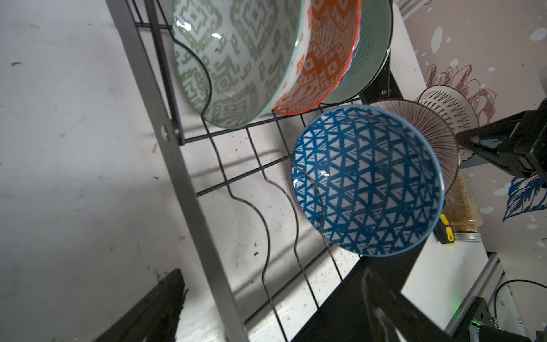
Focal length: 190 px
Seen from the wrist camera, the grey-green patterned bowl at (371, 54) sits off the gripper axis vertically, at 3.8 inches up.
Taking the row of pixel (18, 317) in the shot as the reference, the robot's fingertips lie above it.
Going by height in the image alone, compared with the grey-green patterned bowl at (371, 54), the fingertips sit lower.
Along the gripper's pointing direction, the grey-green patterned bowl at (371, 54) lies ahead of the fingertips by 5.7 inches.
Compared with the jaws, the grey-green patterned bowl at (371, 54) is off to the right.
